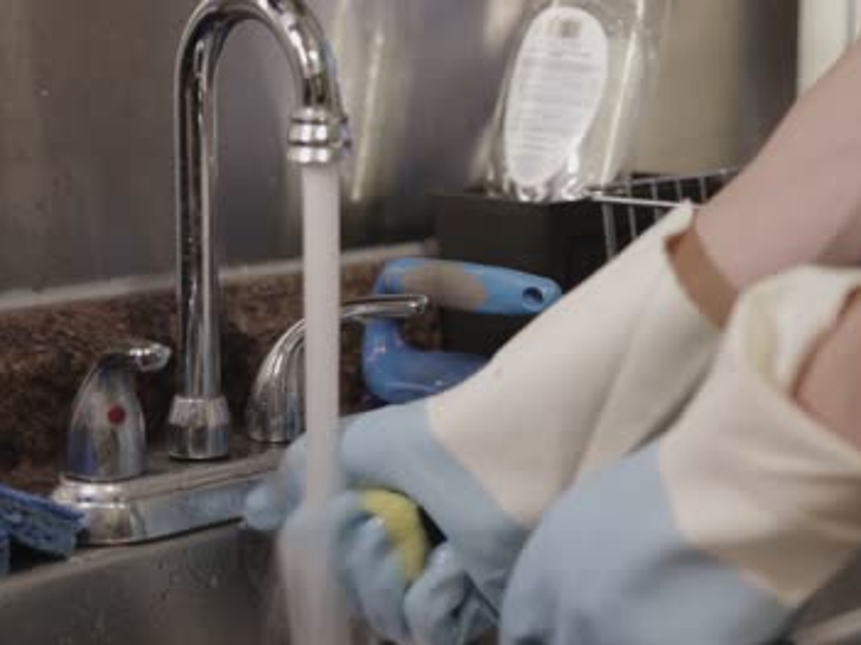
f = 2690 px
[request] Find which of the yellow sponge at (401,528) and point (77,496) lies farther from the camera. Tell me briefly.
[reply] Farther: point (77,496)
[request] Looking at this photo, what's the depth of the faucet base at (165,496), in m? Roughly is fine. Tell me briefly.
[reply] Approximately 1.6 meters.
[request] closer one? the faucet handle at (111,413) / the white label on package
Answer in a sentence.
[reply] The faucet handle is in front.
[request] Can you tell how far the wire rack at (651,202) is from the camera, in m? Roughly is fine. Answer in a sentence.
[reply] I'd say 1.7 meters.
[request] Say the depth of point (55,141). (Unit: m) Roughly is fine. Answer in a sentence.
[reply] The camera is 1.6 meters from point (55,141).
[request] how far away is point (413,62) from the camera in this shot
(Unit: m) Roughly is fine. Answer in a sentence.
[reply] It's 1.9 meters away.
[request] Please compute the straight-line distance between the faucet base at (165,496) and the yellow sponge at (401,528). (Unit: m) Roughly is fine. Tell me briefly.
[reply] Close to 0.3 meters.
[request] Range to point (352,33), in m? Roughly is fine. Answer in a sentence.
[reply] It's roughly 1.8 meters from the lens.
